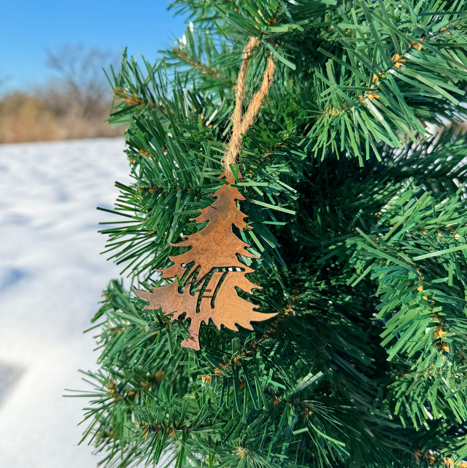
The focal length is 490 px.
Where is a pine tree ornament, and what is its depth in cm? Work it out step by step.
Location: (215, 243)
Edge pixels: (194, 349), (255, 37)
Size in the image = √((255 − 194)² + (349 − 37)²) = 318 px
Actual size ≈ 15.9 cm
Depth = focal length × actual size ÷ size in the image = 490 × 15.9 ÷ 318 = 24.5 cm
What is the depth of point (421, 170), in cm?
30.7
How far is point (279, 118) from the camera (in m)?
0.292
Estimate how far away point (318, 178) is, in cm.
31.2
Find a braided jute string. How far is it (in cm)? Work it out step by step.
Location: (251, 108)
Edge pixels: (227, 172), (257, 39)
Size in the image = √((257 − 227)² + (172 − 39)²) = 136 px
Actual size ≈ 6.9 cm
Depth = focal length × actual size ÷ size in the image = 490 × 6.9 ÷ 136 = 24.9 cm
